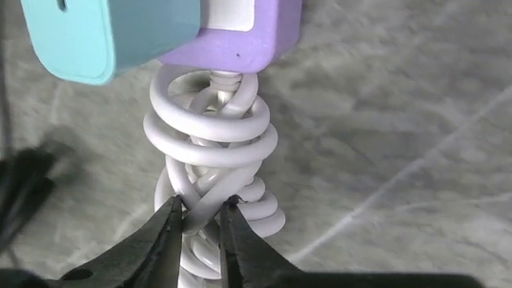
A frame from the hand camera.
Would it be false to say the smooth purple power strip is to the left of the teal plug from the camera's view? yes
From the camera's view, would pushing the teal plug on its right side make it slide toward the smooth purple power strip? no
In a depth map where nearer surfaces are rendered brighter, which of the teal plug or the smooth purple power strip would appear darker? the smooth purple power strip
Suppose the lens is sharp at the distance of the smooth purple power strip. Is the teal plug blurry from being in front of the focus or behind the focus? in front of the focus
